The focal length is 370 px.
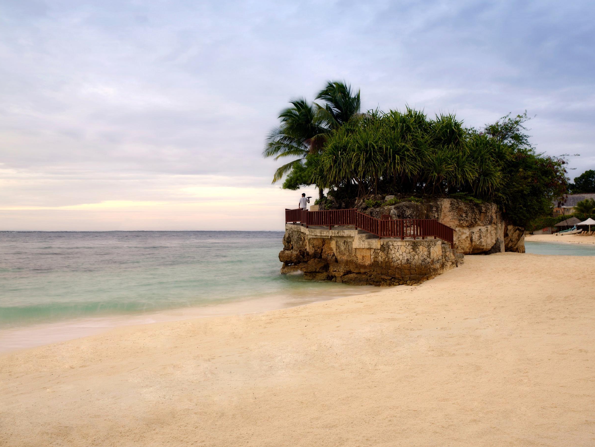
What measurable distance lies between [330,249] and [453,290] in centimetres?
769

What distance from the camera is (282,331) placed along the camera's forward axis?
7.16m

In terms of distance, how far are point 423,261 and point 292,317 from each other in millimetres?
6359

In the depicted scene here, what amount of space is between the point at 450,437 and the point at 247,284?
14.5m

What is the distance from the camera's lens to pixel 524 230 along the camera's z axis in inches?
815

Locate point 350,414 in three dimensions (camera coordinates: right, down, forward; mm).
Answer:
(519, 1843, 3620)

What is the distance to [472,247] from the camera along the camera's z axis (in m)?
17.1

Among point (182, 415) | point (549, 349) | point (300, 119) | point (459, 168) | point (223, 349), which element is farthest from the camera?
point (300, 119)

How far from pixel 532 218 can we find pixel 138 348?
20.2m

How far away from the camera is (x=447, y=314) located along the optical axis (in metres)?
7.32

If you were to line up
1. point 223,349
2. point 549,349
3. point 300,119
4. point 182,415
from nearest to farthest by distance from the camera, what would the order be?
1. point 182,415
2. point 549,349
3. point 223,349
4. point 300,119

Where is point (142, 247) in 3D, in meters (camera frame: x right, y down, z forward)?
(-21.21, 3.34, 51.37)

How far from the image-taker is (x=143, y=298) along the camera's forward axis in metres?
14.0

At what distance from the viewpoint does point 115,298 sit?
14.0 meters

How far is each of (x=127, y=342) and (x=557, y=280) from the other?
10491 mm

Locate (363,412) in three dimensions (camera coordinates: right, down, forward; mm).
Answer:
(644, 1837, 3635)

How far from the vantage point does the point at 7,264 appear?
2748 centimetres

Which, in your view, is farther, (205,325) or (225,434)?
(205,325)

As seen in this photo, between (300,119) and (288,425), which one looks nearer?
(288,425)

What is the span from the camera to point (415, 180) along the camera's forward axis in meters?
18.3

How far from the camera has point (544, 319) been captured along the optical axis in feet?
21.0

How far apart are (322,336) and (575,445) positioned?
3.92 metres

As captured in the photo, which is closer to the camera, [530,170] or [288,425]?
[288,425]
